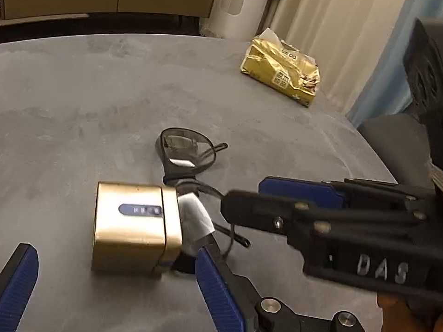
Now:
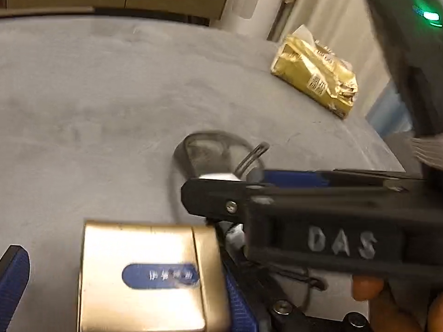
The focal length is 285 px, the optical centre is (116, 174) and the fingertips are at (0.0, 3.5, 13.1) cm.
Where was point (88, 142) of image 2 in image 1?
[89, 136]
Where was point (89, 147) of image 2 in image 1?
[91, 139]
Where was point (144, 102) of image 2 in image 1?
[130, 104]
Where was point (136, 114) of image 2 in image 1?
[124, 114]
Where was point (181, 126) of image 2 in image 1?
[159, 121]
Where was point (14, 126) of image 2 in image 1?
[34, 126]
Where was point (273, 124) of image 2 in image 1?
[240, 115]
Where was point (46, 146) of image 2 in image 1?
[60, 140]
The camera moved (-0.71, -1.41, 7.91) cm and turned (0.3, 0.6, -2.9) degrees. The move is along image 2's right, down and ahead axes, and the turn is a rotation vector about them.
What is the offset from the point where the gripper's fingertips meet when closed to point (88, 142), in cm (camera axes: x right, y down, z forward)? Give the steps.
In image 1: (89, 136)
Lens distortion: small
With the camera's turn undone = (89, 136) rotated by (-0.3, -0.6, 2.9) degrees = (88, 136)
Shift in y = 136 - 142 = -6 px, too small to triangulate
Depth ~ 19.4 cm
Right of the camera = (x - centre x) * depth / focal length = (88 - 116) * 19.4 / 285 = -1.9 cm
Down from the camera = (y - centre y) * depth / focal length = (142 - 174) * 19.4 / 285 = -2.2 cm
From the fingertips = (right, down, depth) - fingertips = (-1.9, -2.2, 19.4) - (0.0, 3.5, 13.1) = (-1.9, -5.7, 6.3) cm
Would closing now pinch that exact spot? no
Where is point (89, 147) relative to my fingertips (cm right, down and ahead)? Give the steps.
In image 1: (91, 139)
Lens distortion: small
With the camera's turn undone = (91, 139) rotated by (-0.3, -0.6, 2.9) degrees = (90, 139)
Shift in y = 139 - 147 = -8 px, too small to triangulate
Depth ~ 19.1 cm
Right of the camera = (x - centre x) * depth / focal length = (89 - 116) * 19.1 / 285 = -1.8 cm
Down from the camera = (y - centre y) * depth / focal length = (147 - 174) * 19.1 / 285 = -1.8 cm
From the fingertips = (right, down, depth) - fingertips = (-1.8, -1.8, 19.1) - (0.0, 3.5, 13.1) = (-1.8, -5.3, 6.0) cm
Would closing now pinch that exact spot? no
